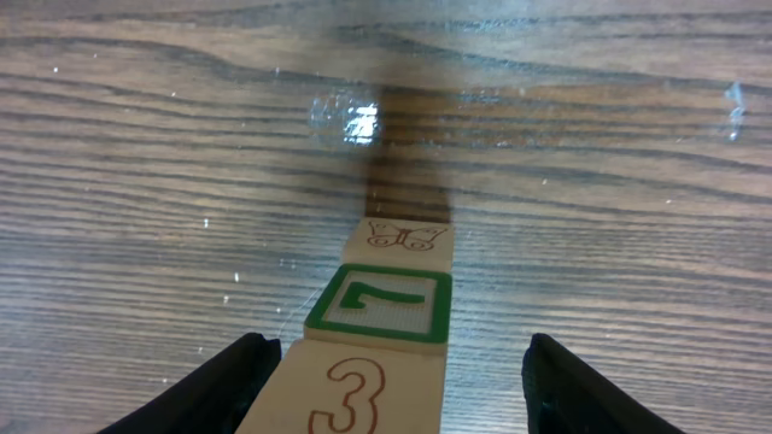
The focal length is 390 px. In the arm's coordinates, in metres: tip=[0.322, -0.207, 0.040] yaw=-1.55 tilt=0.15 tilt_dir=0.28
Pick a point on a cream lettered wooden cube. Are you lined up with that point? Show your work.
Cream lettered wooden cube: at (350, 389)
Spot straight below the gripper: (390, 271)
Offset right in the picture ≈ -0.005 m
Offset up in the picture ≈ 0.010 m, after correcting for the viewing angle (in raw pixels, the point is below the landing spot)
Picture right, in the arm's axes = (cos(yaw), sin(yaw)) = (cos(-1.55), sin(-1.55)) = (0.021, -1.000)
Picture up, in the arm's axes = (-sin(yaw), cos(yaw)) = (1.000, 0.021)
Move = offset right × picture right + offset up × picture up = -0.005 × (0.021, -1.000) + 0.010 × (1.000, 0.021) = (0.010, 0.005) m
New position = tip + move = (0.322, -0.207) + (0.010, 0.005) = (0.332, -0.202) m
Length of the move = √(0.010² + 0.005²) = 0.011 m
Lined up (within 0.02 m)? 0.011 < 0.02, so yes
